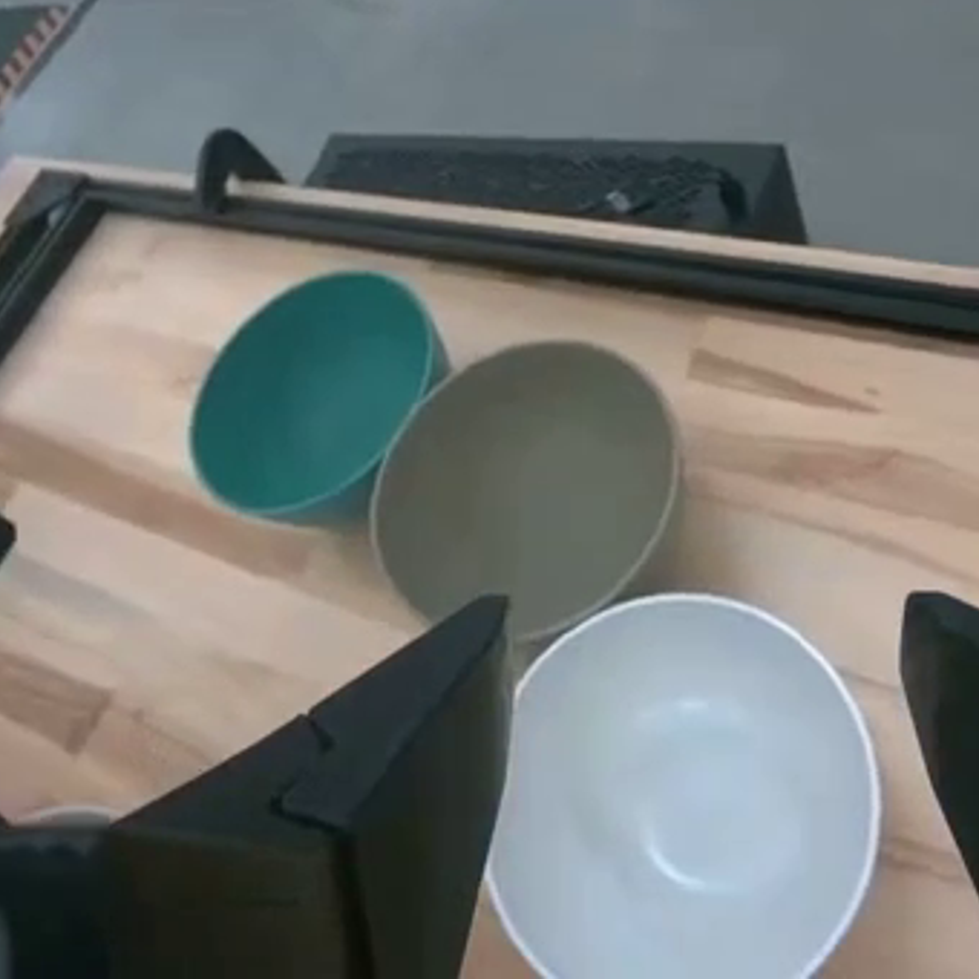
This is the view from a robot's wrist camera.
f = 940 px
Prompt: Look at the taupe grey bowl at pixel (x=531, y=473): is the white bowl at pixel (x=683, y=850) to its left or its right in the photo?
Response: Right.

Prompt: In image coordinates, must the white bowl at pixel (x=683, y=850) move up or down to reach the taupe grey bowl at pixel (x=531, y=473)?
Response: Up.

Prompt: With a forward move of 710 millimetres, do the fingertips end up short of where they'd be level with the taupe grey bowl at pixel (x=531, y=473)?
Response: No.

